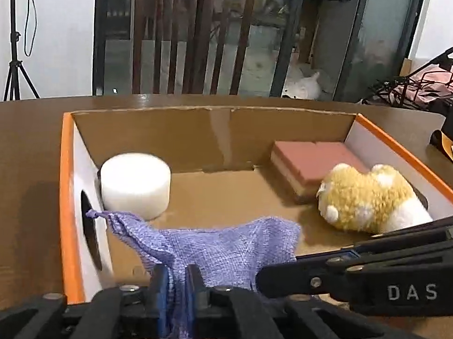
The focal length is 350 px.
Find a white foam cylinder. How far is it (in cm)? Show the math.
Pixel: (135, 185)
Edges: (99, 183), (169, 189)
Span in pixels = sqrt((169 - 99)^2 + (189 - 183)^2) = 70 px
Actual span ≈ 5.8 cm
Depth = focal length * actual span / span in pixels = 350 * 5.8 / 70 = 29.0 cm
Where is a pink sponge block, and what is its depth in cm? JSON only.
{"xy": [313, 164], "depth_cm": 33.6}
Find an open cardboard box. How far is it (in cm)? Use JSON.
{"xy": [69, 173], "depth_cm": 21.4}
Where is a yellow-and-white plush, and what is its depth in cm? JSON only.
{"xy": [365, 199], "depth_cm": 27.6}
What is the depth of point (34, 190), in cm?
30.5
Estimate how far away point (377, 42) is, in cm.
212.5
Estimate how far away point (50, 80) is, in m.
1.670
